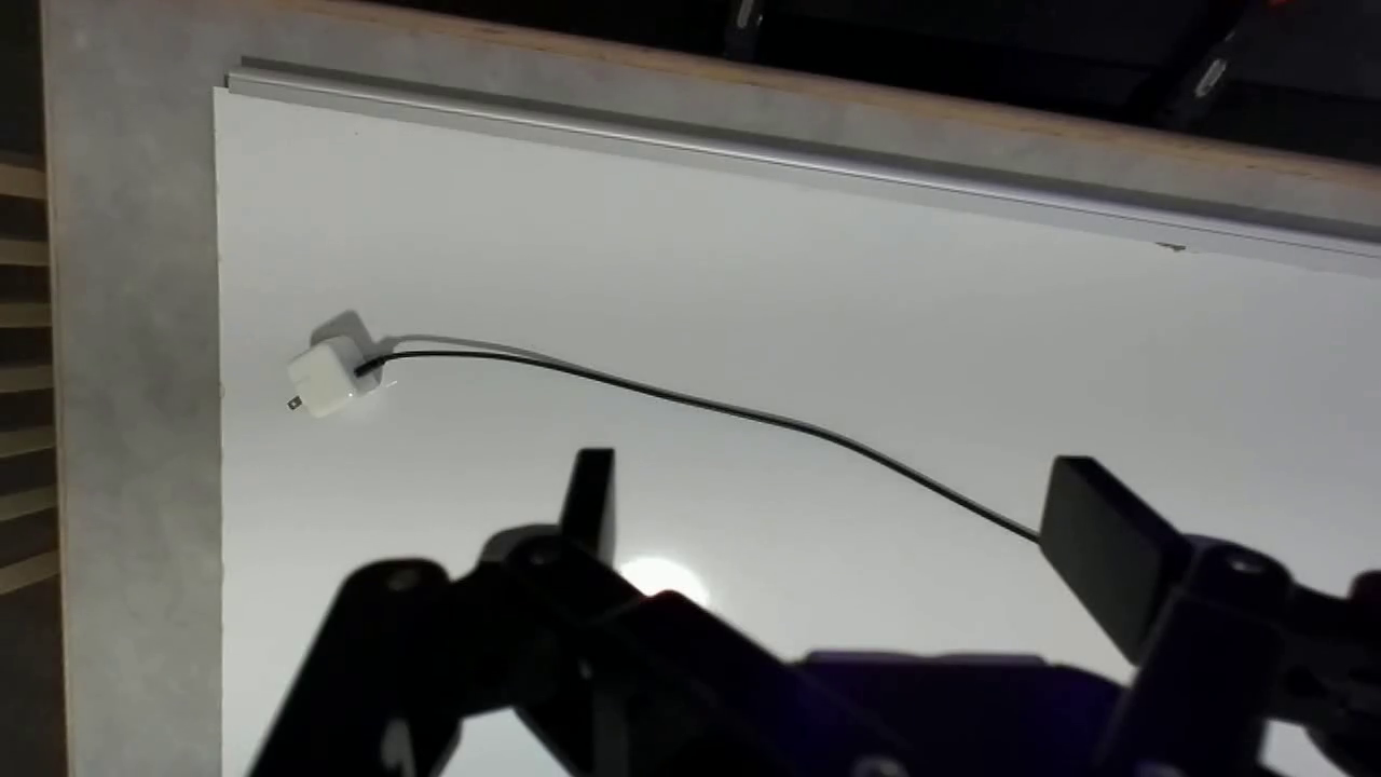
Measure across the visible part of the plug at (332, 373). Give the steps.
Physical span ≈ 5.6 cm
Endpoints: (293, 397), (363, 355)
Span in pixels = √((363 − 293)² + (397 − 355)²) = 82 px
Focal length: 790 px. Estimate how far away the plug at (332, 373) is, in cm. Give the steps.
Distance from the camera = focal length × physical span / span in pixels = 790 × 5.6 / 82 = 54.0 cm
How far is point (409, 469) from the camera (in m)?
0.581
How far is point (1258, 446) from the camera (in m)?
0.454
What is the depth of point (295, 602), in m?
0.636
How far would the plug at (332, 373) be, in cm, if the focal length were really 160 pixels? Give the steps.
Distance from the camera = focal length × physical span / span in pixels = 160 × 5.6 / 82 = 10.9 cm
